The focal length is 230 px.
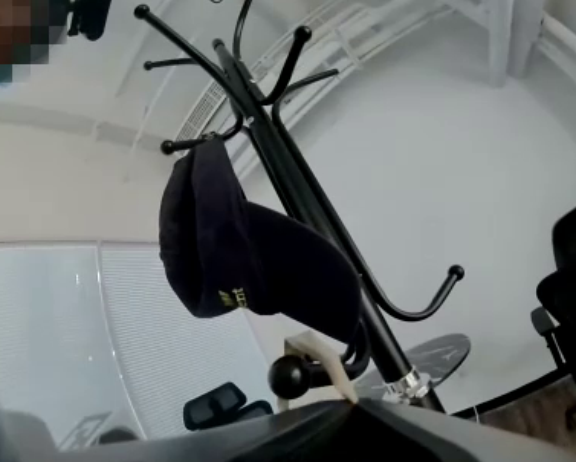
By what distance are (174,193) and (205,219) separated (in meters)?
0.081

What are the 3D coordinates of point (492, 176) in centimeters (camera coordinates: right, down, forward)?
(124.2, -42.1, 111.3)

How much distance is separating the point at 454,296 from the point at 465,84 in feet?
5.143

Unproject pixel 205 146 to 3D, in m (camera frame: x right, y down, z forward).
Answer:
(-0.097, -0.099, 0.276)

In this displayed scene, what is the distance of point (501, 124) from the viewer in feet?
3.644

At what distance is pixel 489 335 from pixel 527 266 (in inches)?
19.67

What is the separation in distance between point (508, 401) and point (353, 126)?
7.848 feet

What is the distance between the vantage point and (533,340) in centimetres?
76.0

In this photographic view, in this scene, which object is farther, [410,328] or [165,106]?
[165,106]

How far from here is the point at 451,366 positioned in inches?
24.84

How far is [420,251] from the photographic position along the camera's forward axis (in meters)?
1.351

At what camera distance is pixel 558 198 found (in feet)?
2.672

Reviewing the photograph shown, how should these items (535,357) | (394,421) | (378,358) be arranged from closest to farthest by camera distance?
(394,421) < (378,358) < (535,357)

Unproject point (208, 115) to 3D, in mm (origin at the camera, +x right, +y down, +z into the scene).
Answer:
(-643, -909, 1839)

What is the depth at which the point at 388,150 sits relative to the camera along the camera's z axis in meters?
1.629

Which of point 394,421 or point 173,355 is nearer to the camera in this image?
point 394,421

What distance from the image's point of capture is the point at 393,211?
1.527m

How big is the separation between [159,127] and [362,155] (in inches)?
78.11

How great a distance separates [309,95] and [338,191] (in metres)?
0.827

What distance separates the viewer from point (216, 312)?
201 millimetres

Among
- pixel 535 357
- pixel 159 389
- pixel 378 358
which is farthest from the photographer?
pixel 159 389

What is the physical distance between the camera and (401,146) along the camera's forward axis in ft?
5.142

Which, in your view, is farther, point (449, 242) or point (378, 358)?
point (449, 242)
